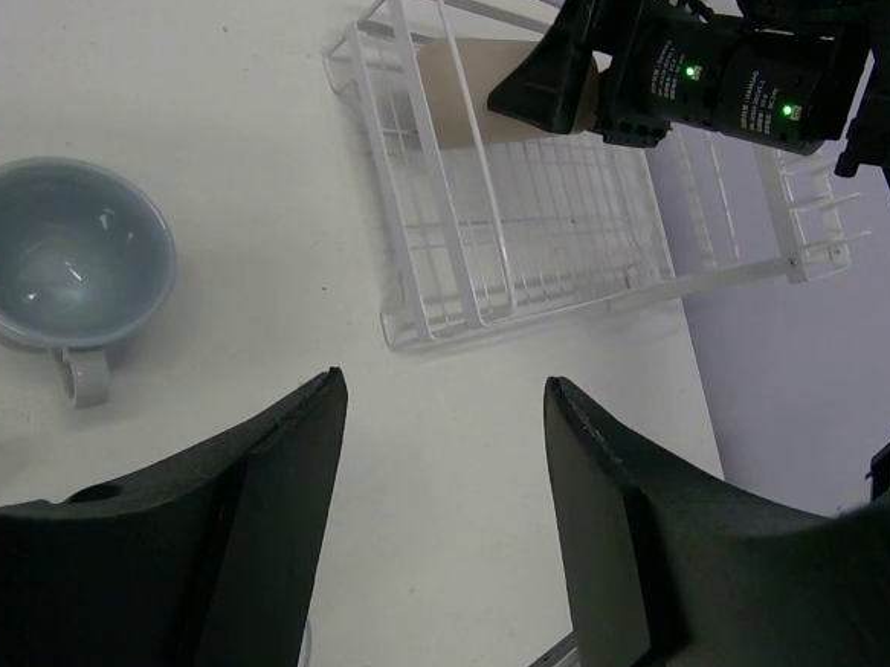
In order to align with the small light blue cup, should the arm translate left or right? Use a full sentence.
Compared with the jaws, the small light blue cup is off to the left.

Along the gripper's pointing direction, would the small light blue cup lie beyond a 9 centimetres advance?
Yes

